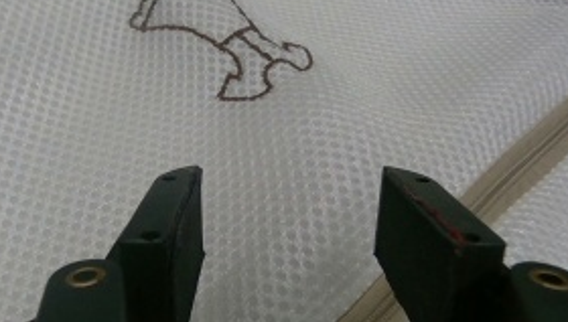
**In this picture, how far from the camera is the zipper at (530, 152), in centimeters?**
It's roughly 17.2 cm from the lens.

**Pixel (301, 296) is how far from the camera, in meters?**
Somewhere near 0.115 m.

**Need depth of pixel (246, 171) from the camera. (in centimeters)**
It's 15.3 cm away.

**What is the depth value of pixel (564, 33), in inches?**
About 8.5 in.

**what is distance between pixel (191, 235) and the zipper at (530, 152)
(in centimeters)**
They're about 14.0 cm apart.

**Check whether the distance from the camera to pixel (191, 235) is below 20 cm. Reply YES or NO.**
YES

